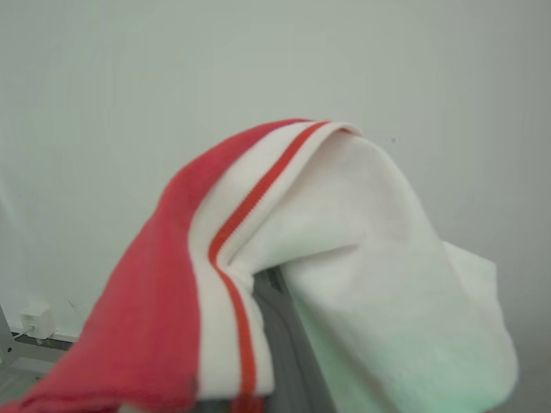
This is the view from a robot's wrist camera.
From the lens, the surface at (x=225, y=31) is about 21.4in away.
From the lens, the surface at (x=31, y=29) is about 24.0in away.
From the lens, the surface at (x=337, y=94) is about 21.1in away.
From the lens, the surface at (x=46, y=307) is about 31.5in away.
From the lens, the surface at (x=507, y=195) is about 20.5in away.
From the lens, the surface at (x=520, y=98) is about 19.2in away.
